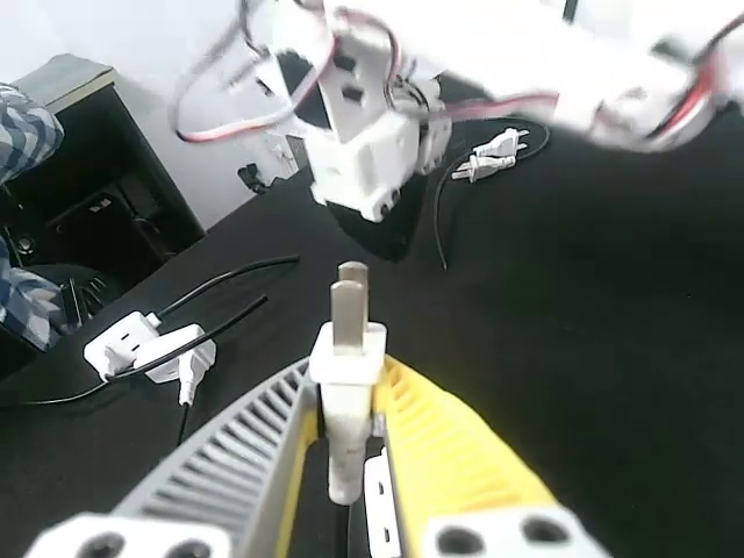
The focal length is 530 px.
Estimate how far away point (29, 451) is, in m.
0.373
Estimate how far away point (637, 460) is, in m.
0.247
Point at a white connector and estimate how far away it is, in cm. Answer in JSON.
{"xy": [347, 357], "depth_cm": 11.4}
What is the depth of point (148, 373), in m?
0.375
